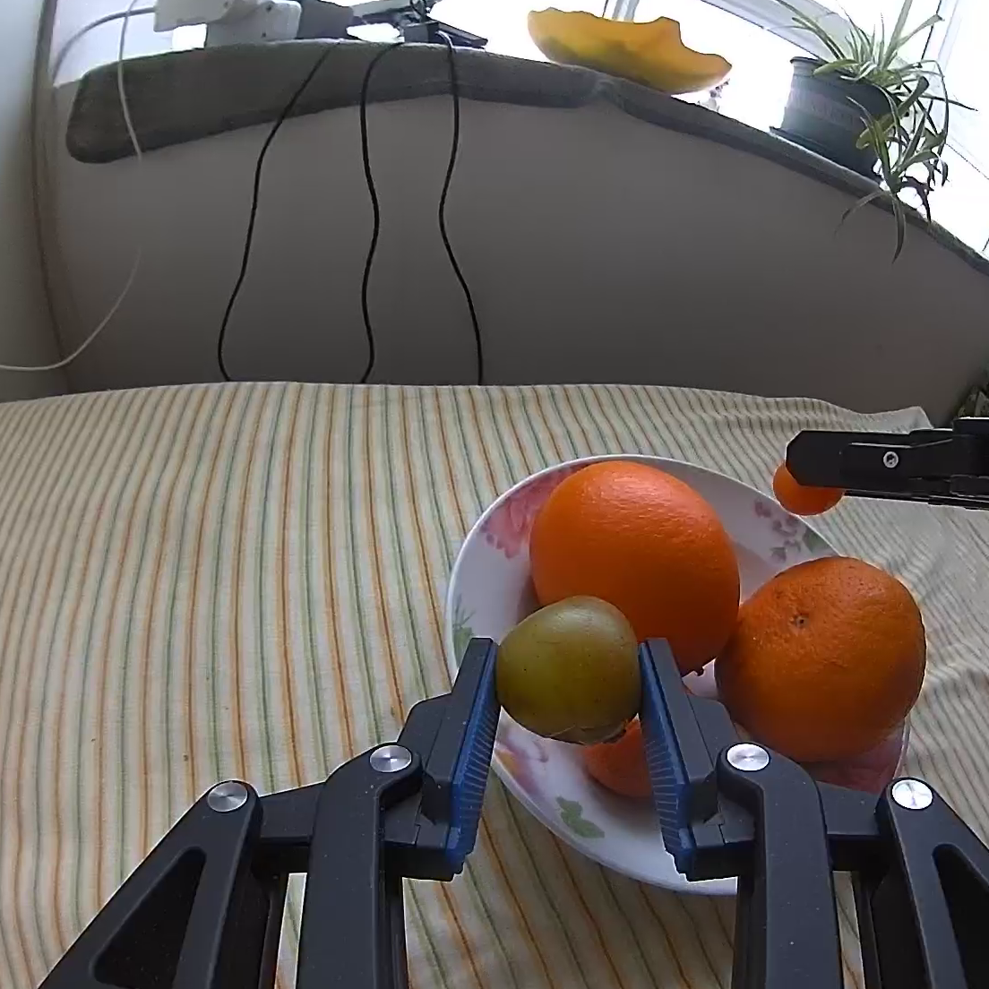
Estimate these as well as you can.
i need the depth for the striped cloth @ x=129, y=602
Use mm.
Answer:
Looks like 159 mm.
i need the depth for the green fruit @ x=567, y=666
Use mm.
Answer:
Looks like 105 mm.
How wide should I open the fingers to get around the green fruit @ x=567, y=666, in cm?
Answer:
I'd put it at 2.9 cm.
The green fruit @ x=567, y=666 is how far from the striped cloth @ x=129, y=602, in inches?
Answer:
Approximately 6.9 in.
